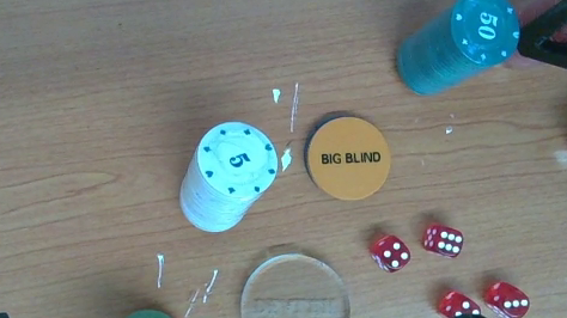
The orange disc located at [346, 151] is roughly 5.0cm across.
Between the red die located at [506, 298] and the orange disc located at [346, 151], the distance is 12.0cm.
